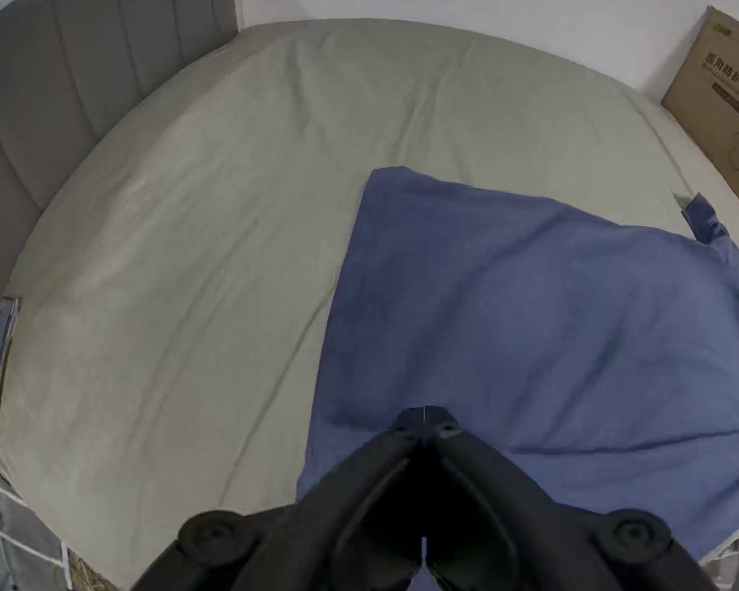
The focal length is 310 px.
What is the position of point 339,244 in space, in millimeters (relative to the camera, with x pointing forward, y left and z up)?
(237, 24, 40)

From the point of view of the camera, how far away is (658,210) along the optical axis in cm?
27.6

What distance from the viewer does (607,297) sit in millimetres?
199

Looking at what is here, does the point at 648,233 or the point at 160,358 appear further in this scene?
the point at 648,233

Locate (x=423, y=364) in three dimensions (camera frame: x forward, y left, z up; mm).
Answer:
(185, -33, -43)

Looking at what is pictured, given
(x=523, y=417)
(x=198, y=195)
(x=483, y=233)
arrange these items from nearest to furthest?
(x=523, y=417), (x=483, y=233), (x=198, y=195)

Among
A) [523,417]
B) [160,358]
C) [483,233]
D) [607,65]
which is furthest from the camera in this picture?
[607,65]

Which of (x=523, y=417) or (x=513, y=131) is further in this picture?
(x=513, y=131)

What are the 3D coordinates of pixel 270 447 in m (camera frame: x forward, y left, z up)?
(0.166, 0.062, -0.090)

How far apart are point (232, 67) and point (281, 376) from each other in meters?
0.598

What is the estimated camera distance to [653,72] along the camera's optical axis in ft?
1.744

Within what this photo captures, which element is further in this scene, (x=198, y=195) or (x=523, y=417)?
(x=198, y=195)

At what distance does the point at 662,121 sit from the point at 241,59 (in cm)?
109.8

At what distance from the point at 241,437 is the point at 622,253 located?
353 millimetres

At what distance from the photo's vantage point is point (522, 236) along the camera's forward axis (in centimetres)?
23.0

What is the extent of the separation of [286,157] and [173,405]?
249 mm

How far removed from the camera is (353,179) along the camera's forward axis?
27.5cm

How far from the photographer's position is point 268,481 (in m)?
0.156

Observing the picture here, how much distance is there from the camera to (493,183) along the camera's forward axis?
27.7 centimetres

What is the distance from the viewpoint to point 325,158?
29.1 centimetres

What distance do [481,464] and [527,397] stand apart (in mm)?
125

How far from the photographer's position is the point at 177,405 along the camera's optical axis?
17.5 cm

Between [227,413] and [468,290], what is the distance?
0.182 m
